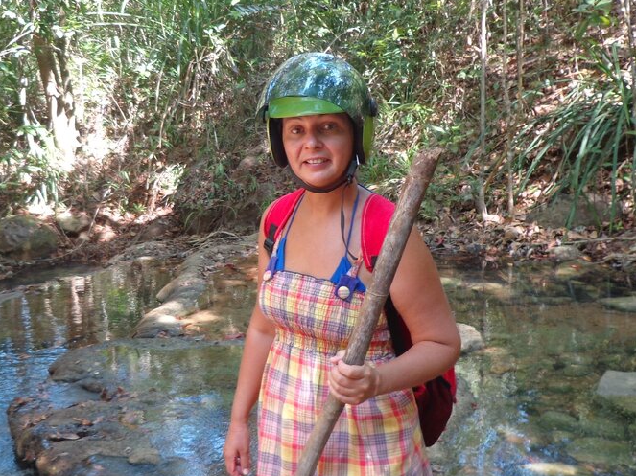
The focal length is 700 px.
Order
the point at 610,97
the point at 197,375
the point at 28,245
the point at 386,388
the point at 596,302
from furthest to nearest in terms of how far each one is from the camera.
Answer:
the point at 28,245, the point at 610,97, the point at 596,302, the point at 197,375, the point at 386,388

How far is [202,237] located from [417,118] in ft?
10.6

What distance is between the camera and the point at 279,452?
1605 millimetres

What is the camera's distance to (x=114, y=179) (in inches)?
412

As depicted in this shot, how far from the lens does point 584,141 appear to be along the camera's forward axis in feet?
24.4

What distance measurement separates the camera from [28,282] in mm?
8204

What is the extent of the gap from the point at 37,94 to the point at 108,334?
642cm

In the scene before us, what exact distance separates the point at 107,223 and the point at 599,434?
7.79 m

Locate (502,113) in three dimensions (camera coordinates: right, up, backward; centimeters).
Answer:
(218, 151, -880)

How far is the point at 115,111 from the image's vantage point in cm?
1105

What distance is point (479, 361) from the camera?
15.9ft

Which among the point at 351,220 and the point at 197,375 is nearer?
the point at 351,220

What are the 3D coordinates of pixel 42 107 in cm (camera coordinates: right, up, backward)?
(-451, 214, -1090)

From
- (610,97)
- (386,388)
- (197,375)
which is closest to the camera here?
(386,388)

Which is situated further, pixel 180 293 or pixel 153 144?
pixel 153 144

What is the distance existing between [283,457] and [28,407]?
325cm

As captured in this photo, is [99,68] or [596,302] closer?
[596,302]

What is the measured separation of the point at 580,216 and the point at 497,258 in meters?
0.98

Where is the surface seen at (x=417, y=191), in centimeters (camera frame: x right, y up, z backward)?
(18, 9, -133)

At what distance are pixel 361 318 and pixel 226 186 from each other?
28.2 ft

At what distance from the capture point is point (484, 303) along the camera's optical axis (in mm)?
6037

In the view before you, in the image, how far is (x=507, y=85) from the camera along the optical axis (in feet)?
29.2

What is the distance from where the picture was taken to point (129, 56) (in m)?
10.5
